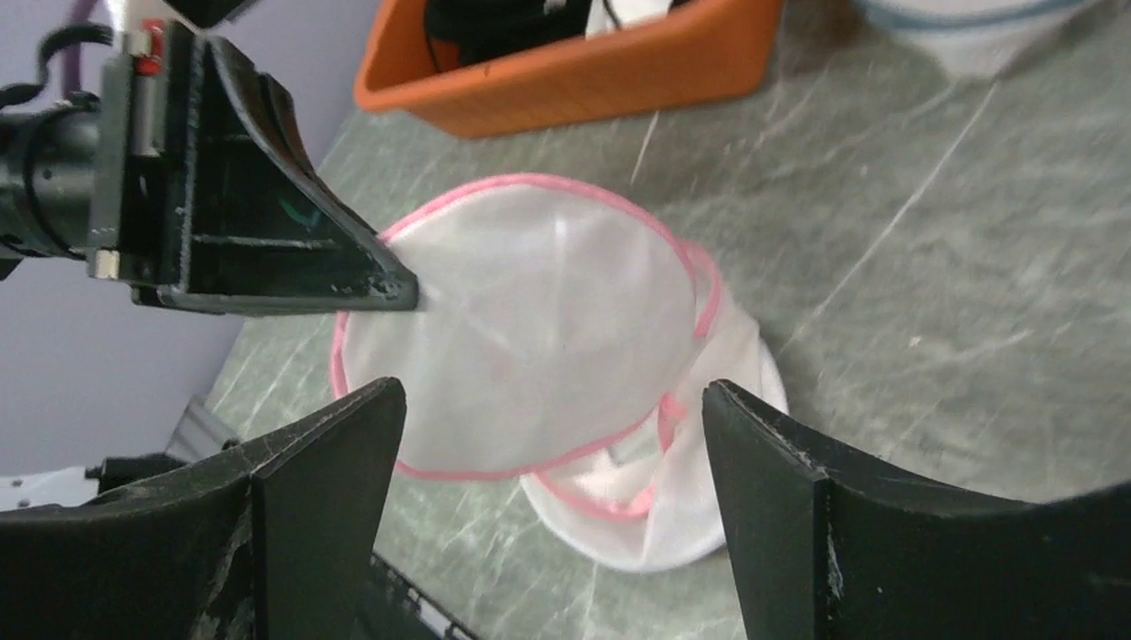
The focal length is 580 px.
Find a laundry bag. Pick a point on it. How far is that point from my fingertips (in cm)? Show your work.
Where the fingertips would meet: pixel (553, 390), depth ≈ 14.9 cm
Laundry bag: pixel (575, 330), depth ≈ 24.6 cm
Forward = object depth − fingertip depth = 24.6 − 14.9 = 9.7 cm
Right of the fingertips ≈ 0.5 cm
Down from the fingertips ≈ -1.3 cm
Total distance = √(forward² + right² + down²) = √(9.7² + 0.5² + (-1.3)²) = 9.8 cm
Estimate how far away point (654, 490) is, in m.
0.29
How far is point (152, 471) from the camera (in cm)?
42.8
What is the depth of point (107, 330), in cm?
63.5
